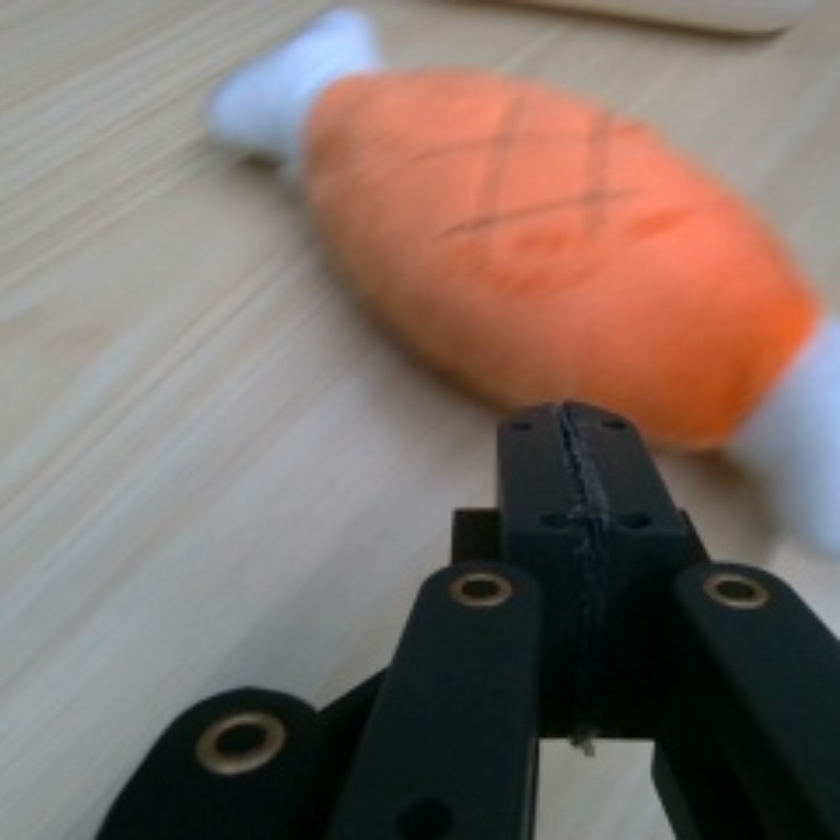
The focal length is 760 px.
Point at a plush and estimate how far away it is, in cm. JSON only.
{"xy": [561, 264], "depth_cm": 14.6}
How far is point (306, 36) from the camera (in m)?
0.189
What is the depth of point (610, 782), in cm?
14.7
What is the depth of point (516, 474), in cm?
9.2
